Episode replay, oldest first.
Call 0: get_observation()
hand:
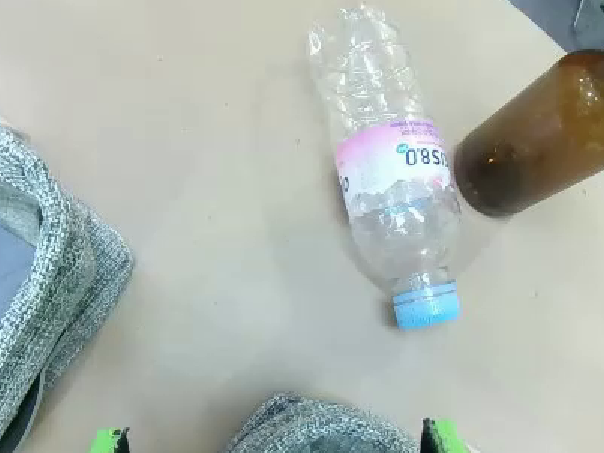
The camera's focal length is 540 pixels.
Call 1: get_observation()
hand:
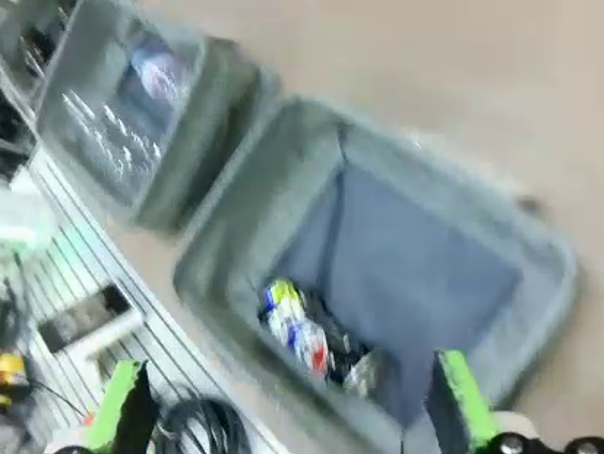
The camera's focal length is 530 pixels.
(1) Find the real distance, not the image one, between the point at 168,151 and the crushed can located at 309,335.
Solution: Roughly 22.2 cm in a straight line.
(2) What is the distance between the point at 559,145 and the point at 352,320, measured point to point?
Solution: Somewhere around 22.9 cm.
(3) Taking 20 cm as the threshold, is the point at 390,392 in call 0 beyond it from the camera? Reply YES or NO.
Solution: YES
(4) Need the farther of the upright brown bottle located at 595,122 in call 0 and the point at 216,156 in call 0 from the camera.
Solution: My answer is the point at 216,156 in call 0.
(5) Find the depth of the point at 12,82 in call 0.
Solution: Around 26.9 cm.
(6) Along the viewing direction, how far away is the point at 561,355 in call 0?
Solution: Around 29.9 cm.
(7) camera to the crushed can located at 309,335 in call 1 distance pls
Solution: The camera is 42.4 cm from the crushed can located at 309,335 in call 1.
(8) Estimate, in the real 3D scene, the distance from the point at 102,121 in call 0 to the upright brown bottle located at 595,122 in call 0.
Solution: Roughly 24.3 cm in a straight line.
